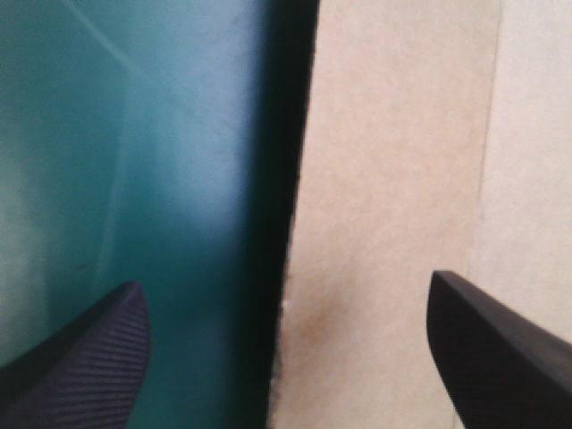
which farther point (188,94) or point (37,391) - Point (188,94)
point (17,253) depth value - 133 millimetres
point (25,414) depth value - 65 millimetres
point (139,189) range from camera - 145 millimetres
camera range to point (508,174) - 194 millimetres
